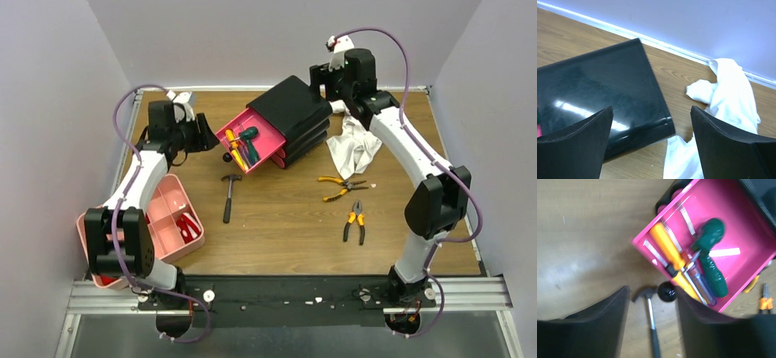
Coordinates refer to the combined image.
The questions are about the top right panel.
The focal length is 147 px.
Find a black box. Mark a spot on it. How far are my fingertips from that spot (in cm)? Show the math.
Where the fingertips would meet: pixel (651, 109), depth: about 14.9 cm
Black box: pixel (593, 93), depth: about 22.8 cm
Forward = object depth - fingertip depth = 22.8 - 14.9 = 7.9 cm
Right of the fingertips: about -9.4 cm
Down from the fingertips: about -1.4 cm
Straight-line distance = sqrt(forward^2 + right^2 + down^2) = sqrt(7.9^2 + (-9.4)^2 + (-1.4)^2) = 12.4 cm
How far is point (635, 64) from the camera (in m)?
0.245
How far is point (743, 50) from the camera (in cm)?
39.1
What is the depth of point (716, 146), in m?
0.087
